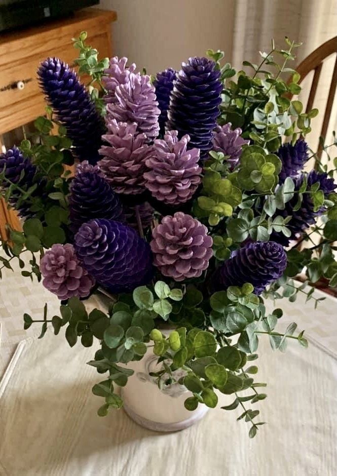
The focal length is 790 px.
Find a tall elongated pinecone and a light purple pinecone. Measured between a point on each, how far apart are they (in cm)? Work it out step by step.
Tall elongated pinecone: at (72, 107), depth ~ 93.1 cm
Light purple pinecone: at (135, 104), depth ~ 89.3 cm
Offset in the image plane ~ 7.5 cm
Depth offset = 93.1 - 89.3 = 3.8 cm
Total distance = sqrt(offset in the image plane**2 + depth offset**2) = sqrt(7.5**2 + 3.8**2) = 8.4 cm
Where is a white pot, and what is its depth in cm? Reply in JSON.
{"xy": [157, 399], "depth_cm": 105.9}
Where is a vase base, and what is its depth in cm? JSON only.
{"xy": [166, 425], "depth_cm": 109.0}
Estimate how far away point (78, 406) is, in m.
1.130
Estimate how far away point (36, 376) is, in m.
1.181
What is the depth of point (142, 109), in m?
0.896
